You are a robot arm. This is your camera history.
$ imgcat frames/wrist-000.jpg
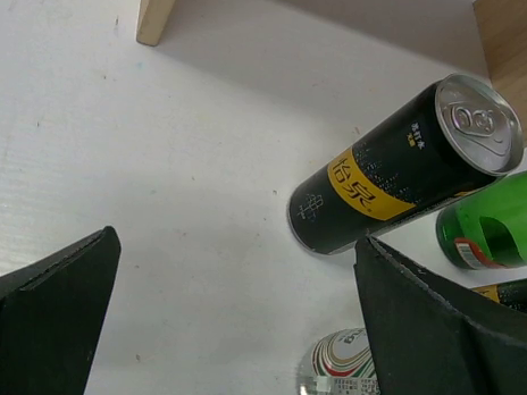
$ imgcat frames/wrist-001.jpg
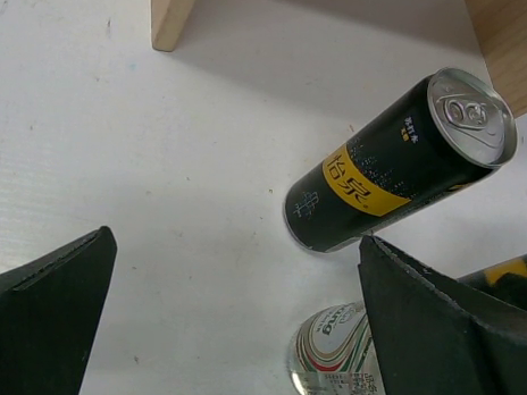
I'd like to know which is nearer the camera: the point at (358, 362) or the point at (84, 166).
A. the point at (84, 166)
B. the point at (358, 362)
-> B.
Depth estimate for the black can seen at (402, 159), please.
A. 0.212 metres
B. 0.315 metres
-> A.
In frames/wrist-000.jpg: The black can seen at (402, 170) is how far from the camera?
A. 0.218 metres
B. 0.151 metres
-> A.
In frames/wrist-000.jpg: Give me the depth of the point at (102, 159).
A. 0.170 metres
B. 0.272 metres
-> B.
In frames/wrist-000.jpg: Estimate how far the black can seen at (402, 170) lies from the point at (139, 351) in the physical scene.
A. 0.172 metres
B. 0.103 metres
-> A.
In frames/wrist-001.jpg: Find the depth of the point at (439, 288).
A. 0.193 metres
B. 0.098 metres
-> B.
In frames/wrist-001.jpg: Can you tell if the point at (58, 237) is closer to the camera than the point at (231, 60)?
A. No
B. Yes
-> B.
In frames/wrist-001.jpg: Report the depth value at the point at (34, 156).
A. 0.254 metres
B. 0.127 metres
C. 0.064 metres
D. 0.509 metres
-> A.
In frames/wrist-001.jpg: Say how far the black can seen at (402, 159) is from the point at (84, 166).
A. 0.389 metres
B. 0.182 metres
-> B.
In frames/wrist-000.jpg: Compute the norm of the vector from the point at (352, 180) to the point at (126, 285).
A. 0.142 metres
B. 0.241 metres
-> A.
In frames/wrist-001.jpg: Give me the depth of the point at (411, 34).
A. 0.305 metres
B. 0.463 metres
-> B.
